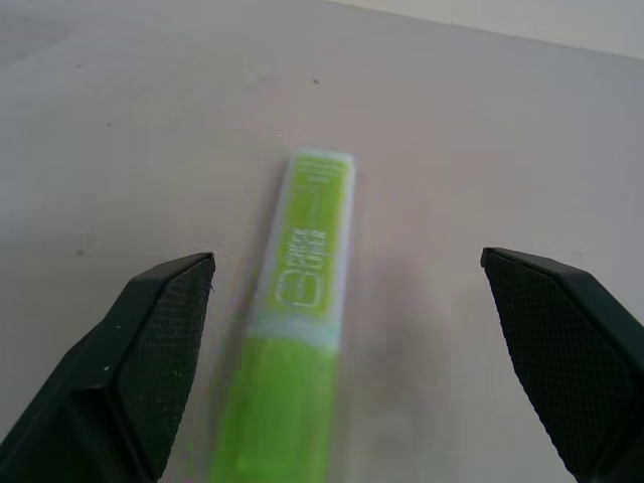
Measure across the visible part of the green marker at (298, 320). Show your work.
Real size ≈ 2.7 cm
Opposite edges: (247, 314), (341, 325)
Apparent size = √((341 - 247)² + (325 - 314)²) = 95 px
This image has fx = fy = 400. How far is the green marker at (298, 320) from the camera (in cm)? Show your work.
Depth = focal length × real size / apparent size = 400 × 2.7 / 95 = 11.4 cm
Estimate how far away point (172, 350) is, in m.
0.07
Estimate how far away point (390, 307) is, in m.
0.13
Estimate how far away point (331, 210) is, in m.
0.14
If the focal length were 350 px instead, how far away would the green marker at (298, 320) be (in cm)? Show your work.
Depth = focal length × real size / apparent size = 350 × 2.7 / 95 = 9.9 cm
